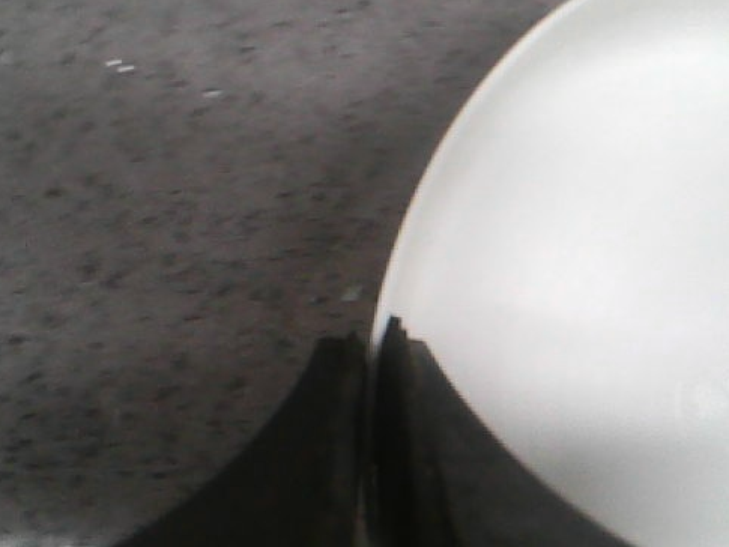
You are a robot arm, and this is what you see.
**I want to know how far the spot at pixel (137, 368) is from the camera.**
17.9cm

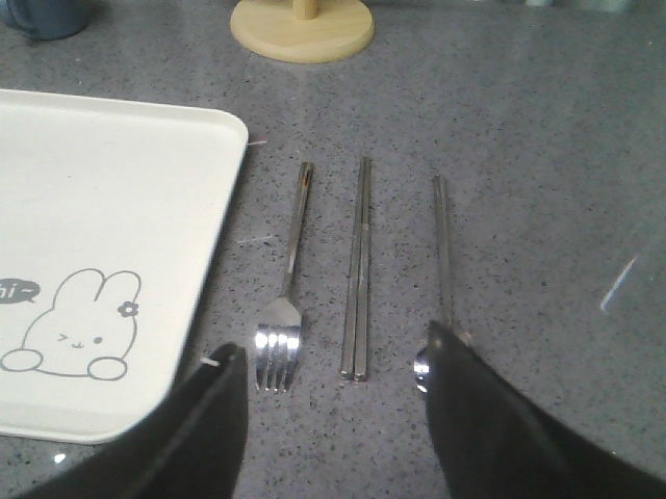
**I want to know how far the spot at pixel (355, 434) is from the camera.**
26.1cm

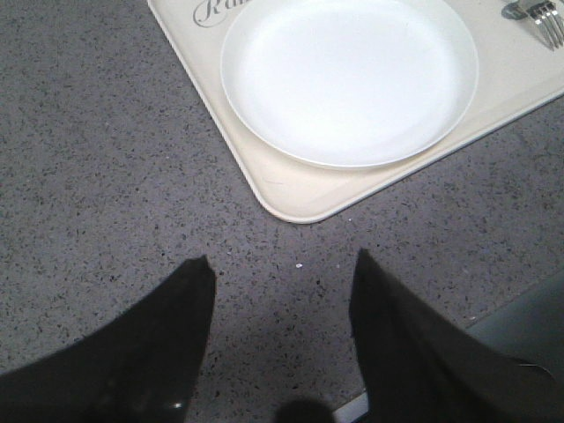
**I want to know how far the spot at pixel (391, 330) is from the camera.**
9.4cm

